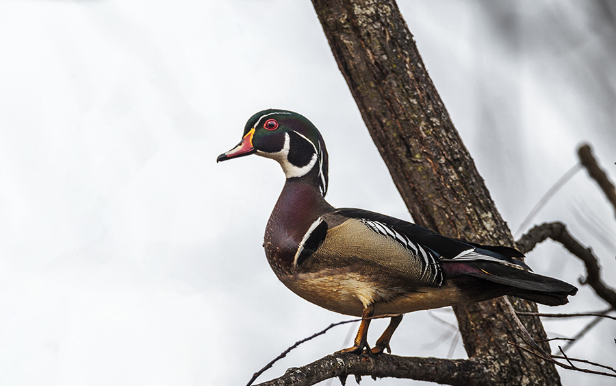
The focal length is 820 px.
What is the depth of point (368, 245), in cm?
93.4
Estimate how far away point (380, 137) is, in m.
1.28
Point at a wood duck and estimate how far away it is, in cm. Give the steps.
Position in the image: (369, 243)
Edges: (216, 161), (561, 304)
Apparent span = sqrt((561 - 216)^2 + (304 - 161)^2) = 373 px
True span ≈ 43.0 cm
Distance = focal length * true span / apparent span = 820 * 43.0 / 373 = 94.5 cm
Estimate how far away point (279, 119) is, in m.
0.98
